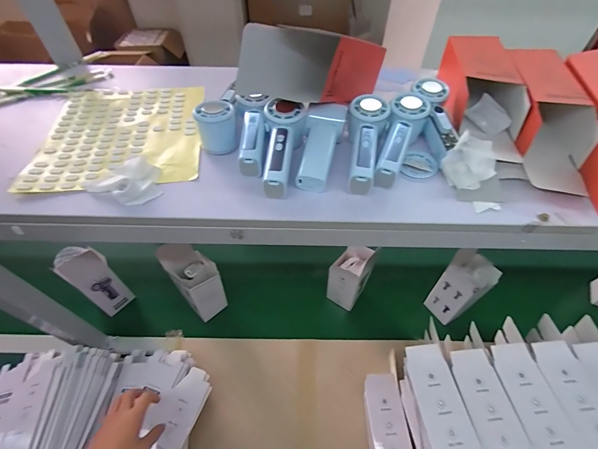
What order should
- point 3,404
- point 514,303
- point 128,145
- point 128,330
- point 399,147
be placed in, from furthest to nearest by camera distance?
point 514,303, point 128,330, point 3,404, point 128,145, point 399,147

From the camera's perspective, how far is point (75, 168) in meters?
0.437

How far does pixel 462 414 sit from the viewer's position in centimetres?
47.1

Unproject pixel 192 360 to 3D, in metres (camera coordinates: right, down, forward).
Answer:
(-0.239, 0.306, 0.691)

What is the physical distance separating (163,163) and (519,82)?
1.736 feet

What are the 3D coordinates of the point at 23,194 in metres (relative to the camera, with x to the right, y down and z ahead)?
(-0.362, -0.039, 0.404)

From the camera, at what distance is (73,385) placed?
59.2cm

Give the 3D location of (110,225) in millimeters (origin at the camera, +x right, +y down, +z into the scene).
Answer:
(-249, 1, 405)

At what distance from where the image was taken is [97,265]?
673 mm

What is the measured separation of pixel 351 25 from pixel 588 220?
263.8 centimetres

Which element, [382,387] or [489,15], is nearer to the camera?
[382,387]

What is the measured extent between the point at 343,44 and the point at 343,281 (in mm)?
485

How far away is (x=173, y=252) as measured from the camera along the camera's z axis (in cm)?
66.8

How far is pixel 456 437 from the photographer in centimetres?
45.4

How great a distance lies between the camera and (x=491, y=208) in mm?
399

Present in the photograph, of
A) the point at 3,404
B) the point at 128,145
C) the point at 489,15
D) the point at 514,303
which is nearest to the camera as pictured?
the point at 128,145

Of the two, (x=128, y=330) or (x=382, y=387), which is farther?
(x=128, y=330)

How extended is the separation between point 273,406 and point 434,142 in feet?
1.968

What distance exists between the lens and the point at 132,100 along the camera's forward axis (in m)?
0.548

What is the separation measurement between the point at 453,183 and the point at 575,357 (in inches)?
15.76

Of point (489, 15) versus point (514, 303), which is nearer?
point (514, 303)

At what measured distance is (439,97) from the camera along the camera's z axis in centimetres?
46.0

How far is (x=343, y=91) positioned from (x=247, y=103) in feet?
0.465
